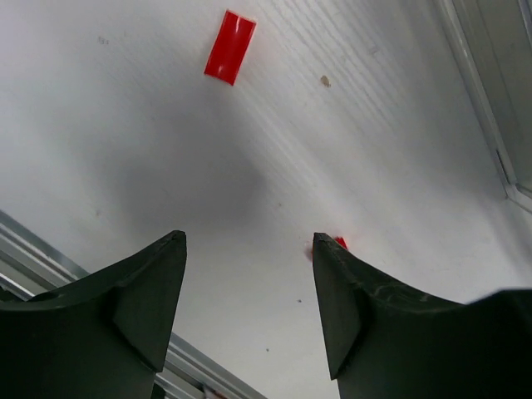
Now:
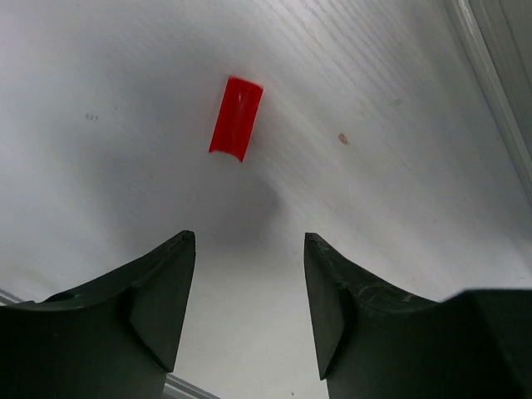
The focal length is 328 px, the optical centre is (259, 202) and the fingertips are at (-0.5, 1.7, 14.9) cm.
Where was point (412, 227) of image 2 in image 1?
[386, 175]
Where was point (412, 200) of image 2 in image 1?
[386, 148]
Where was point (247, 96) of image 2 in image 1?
[241, 29]
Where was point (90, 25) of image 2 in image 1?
out of view
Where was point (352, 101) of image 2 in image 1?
[334, 45]
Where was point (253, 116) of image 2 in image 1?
[245, 47]
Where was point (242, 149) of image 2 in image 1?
[233, 75]
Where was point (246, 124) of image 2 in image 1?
[238, 54]
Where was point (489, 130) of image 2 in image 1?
[455, 84]
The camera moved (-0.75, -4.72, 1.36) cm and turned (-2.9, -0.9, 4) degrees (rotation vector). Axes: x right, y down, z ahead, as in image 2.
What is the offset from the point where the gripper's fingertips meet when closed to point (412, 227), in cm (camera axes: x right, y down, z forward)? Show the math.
In image 1: (386, 175)
Lens distortion: small
Corrected for the turn = (386, 175) rotated by (2.9, 0.9, -4) degrees = (390, 149)
Disparity in y = 149 − 227 = -78 px
Pixels from centre = 149 − 202 = -53 px
Depth = (focal length × move down − pixels from centre × move ahead) ÷ disparity = (328 × (-4.72) − (-53) × 1.36) ÷ (-78) = (-1548.16 − (-72.08)) ÷ (-78) = -1476.08 ÷ (-78) = 18.9 cm
Right of the camera = (x − centre x) × depth ÷ focal length = (412 − 259) × 18.9 ÷ 328 = 8.8 cm
Down from the camera = (y − centre y) × depth ÷ focal length = (227 − 202) × 18.9 ÷ 328 = 1.4 cm
Offset = (right, down, depth) − fingertips = (8.8, 1.4, 18.9) − (-0.5, 1.7, 14.9) = (9.3, -0.3, 4.0) cm
Would the fingertips close on that exact spot? no
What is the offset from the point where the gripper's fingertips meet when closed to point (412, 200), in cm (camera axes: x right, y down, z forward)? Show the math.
In image 1: (386, 148)
Lens distortion: small
Corrected for the turn = (386, 148) rotated by (2.9, 0.9, -4) degrees = (389, 121)
Disparity in y = 121 − 200 = -79 px
Pixels from centre = 121 − 202 = -81 px
Depth = (focal length × move down − pixels from centre × move ahead) ÷ disparity = (328 × (-4.72) − (-81) × 1.36) ÷ (-79) = (-1548.16 − (-110.16)) ÷ (-79) = -1438 ÷ (-79) = 18.2 cm
Right of the camera = (x − centre x) × depth ÷ focal length = (412 − 259) × 18.2 ÷ 328 = 8.5 cm
Down from the camera = (y − centre y) × depth ÷ focal length = (200 − 202) × 18.2 ÷ 328 = -0.1 cm
Offset = (right, down, depth) − fingertips = (8.5, -0.1, 18.2) − (-0.5, 1.7, 14.9) = (9.0, -1.8, 3.3) cm
Would the fingertips close on that exact spot? no
